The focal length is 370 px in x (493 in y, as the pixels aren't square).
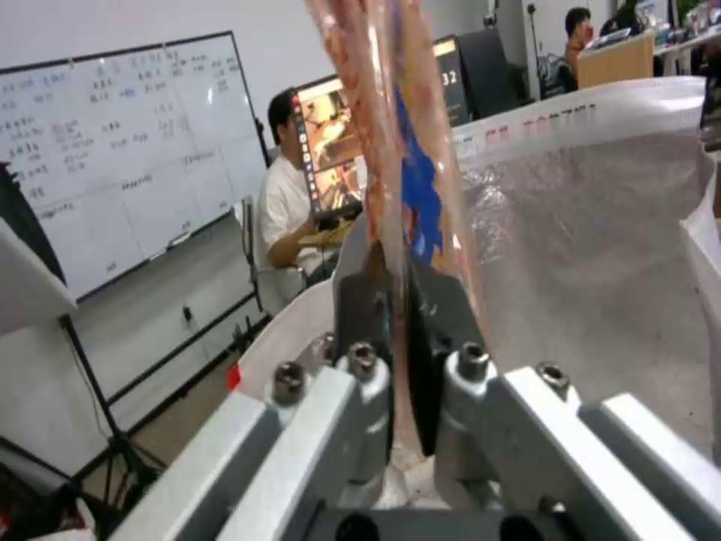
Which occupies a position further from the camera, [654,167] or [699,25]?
[699,25]

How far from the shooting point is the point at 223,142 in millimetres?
2878

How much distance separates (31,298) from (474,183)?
150.0 cm

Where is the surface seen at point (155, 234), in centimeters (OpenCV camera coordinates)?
(-138.9, -19.0, 245.5)

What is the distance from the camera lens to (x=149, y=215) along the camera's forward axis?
2430 mm

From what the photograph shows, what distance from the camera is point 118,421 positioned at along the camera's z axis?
2405 mm

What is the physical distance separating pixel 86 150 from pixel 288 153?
126.7 cm

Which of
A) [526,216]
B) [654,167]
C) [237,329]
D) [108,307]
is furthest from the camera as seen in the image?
[237,329]

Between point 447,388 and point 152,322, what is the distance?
115.54 inches

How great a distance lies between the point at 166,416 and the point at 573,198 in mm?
2899

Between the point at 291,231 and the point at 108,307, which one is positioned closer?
the point at 291,231

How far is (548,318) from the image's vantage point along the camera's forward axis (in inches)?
11.11

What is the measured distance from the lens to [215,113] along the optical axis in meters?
2.822

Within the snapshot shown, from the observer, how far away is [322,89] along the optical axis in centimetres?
134.2

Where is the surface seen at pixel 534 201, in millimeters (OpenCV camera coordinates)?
(144, -44, 302)

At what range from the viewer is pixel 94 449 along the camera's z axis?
7.692 feet

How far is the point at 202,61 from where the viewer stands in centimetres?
272.6
